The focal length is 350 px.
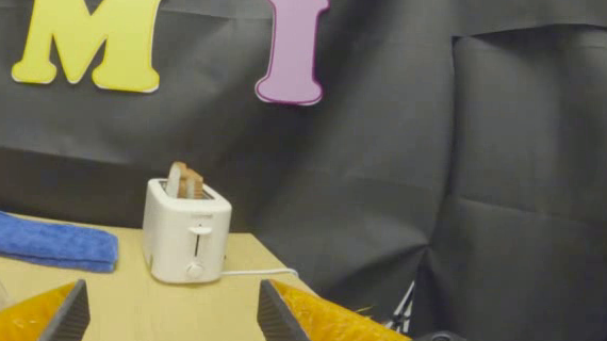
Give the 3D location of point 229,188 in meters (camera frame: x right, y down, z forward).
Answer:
(-0.166, 0.046, 0.762)

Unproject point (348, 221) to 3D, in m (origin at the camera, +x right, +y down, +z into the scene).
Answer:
(0.112, 0.134, 0.802)

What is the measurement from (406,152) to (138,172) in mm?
602

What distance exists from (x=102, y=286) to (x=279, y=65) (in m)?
0.59

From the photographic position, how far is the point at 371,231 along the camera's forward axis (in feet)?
2.61

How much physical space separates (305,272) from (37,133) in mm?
723

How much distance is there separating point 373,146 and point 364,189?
0.358 feet

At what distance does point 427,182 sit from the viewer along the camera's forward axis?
2.544ft

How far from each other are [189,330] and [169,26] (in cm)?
66.3

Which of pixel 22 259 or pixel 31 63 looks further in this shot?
pixel 31 63

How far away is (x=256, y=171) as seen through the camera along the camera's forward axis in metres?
0.77

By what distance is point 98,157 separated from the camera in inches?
24.56

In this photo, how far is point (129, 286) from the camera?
0.48m

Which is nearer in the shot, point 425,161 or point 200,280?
point 200,280

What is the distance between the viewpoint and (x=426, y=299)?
28.58 inches

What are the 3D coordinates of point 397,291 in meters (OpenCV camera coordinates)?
(0.257, 0.333, 0.788)

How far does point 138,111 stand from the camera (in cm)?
64.1

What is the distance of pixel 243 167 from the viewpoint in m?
0.75

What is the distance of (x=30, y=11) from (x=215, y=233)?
2.341 feet

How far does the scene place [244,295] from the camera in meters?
0.55
